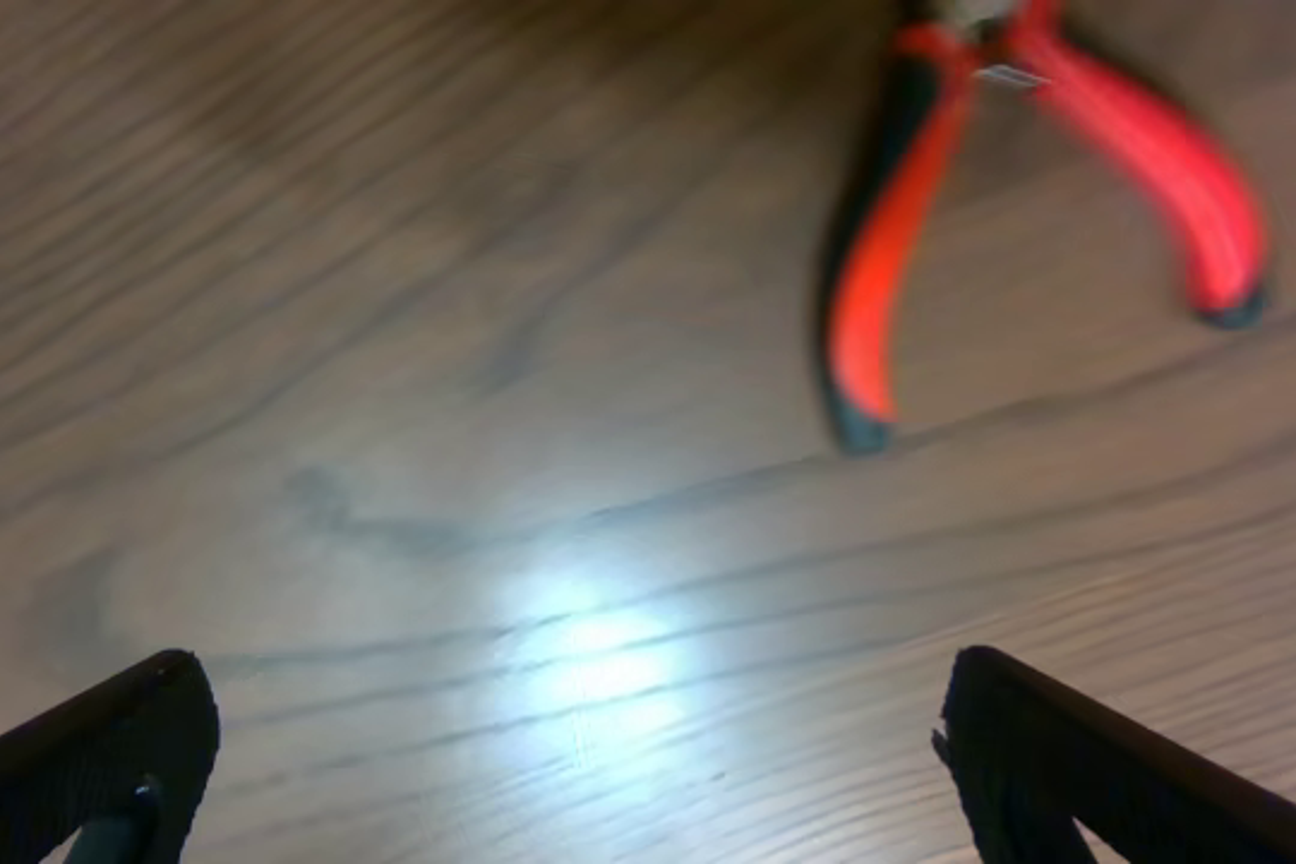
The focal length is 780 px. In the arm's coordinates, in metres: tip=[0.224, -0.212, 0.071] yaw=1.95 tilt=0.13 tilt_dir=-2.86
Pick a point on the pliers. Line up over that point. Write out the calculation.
Pliers: pixel (963, 44)
Going straight down, the gripper lands at: (561, 471)
Error right in the picture ≈ 0.072 m
Error up in the picture ≈ 0.086 m
Picture right, in the arm's axes = (cos(yaw), sin(yaw)) = (cos(1.95), sin(1.95)) = (-0.370, 0.929)
Picture up, in the arm's axes = (-sin(yaw), cos(yaw)) = (-0.929, -0.370)
Move = error right · picture right + error up · picture up = 0.072 · (-0.370, 0.929) + 0.086 · (-0.929, -0.370) = (-0.107, 0.035) m
Goal = tip + move = (0.224, -0.212) + (-0.107, 0.035) = (0.117, -0.177) m
Length of the move = √((-0.107)² + 0.035²) = 0.113 m
Lined up already (within 0.02 m)? 0.113 ≥ 0.02, so no
